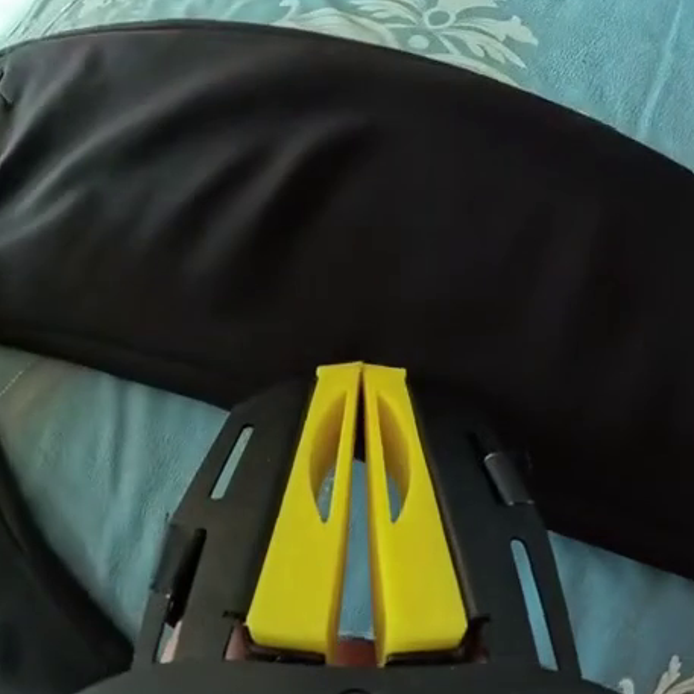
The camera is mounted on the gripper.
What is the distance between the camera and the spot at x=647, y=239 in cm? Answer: 18.2 centimetres.
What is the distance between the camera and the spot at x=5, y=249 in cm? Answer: 24.9 centimetres.
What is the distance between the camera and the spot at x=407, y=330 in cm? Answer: 18.9 centimetres.
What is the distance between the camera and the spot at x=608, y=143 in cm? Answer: 19.6 centimetres.
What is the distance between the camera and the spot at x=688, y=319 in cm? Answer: 17.0 centimetres.
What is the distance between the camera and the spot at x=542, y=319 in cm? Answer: 18.2 centimetres.
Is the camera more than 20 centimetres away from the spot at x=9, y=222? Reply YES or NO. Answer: YES.
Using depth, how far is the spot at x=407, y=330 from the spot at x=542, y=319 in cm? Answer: 6.3 centimetres.
